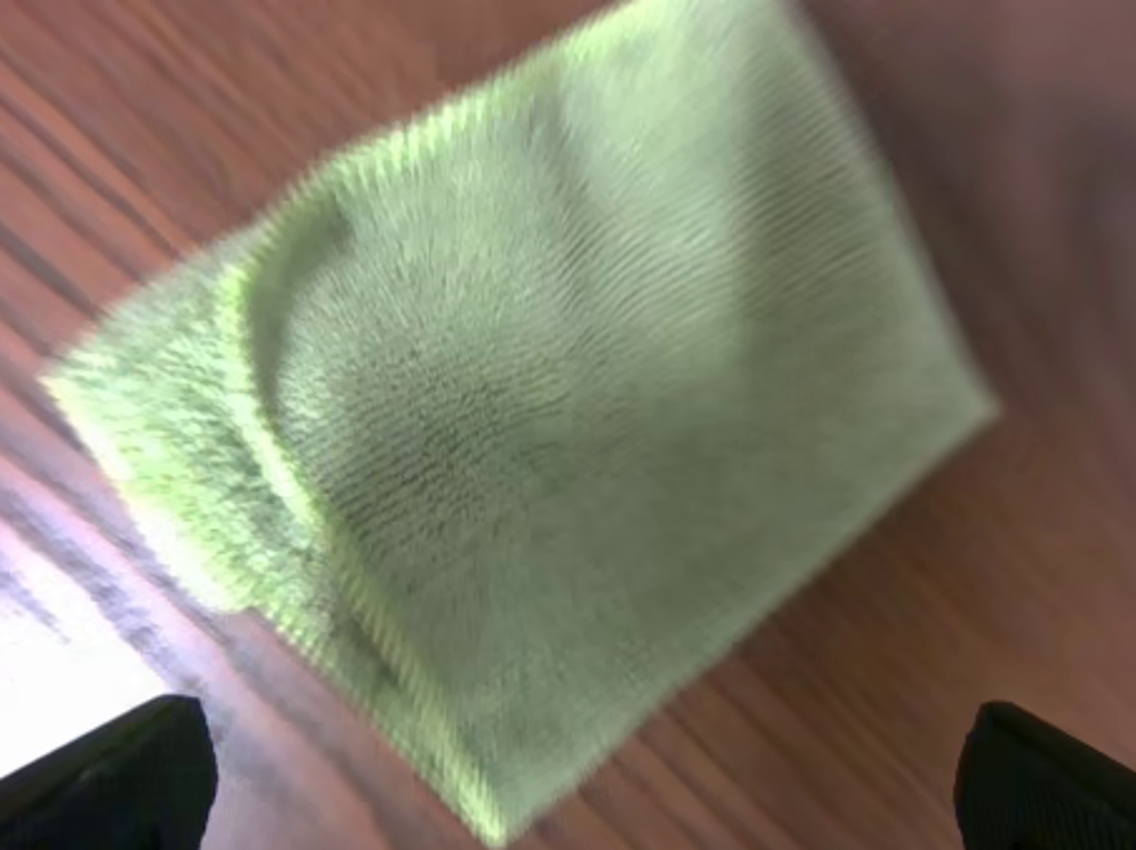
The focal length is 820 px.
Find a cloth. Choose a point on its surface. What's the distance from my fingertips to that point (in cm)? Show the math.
Where the fingertips would meet: at (571, 740), depth ≈ 9.5 cm
Cloth: at (502, 417), depth ≈ 14.4 cm
Ahead = object depth − fingertip depth = 14.4 − 9.5 = 4.9 cm
Right of the fingertips ≈ -1.3 cm
Down from the fingertips ≈ -4.0 cm
Straight-line distance = √(ahead² + right² + down²) = √(4.9² + (-1.3)² + (-4.0)²) = 6.5 cm
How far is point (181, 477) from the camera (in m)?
0.13
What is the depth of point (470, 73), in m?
0.18
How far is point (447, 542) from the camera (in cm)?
14.2
